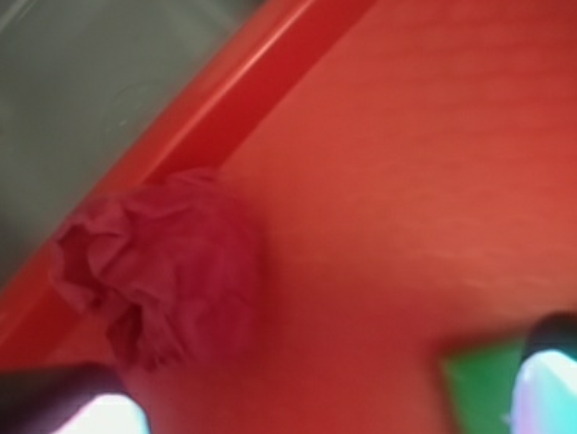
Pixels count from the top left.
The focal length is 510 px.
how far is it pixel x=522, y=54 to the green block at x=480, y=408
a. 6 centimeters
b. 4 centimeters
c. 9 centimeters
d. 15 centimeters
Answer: c
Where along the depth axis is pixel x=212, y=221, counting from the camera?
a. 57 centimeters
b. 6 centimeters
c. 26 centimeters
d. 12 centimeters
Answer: d
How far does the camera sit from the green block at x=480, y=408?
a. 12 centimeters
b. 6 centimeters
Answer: a
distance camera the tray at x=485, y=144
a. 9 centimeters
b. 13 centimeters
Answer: b
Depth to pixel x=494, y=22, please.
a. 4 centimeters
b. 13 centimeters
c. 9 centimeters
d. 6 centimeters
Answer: b
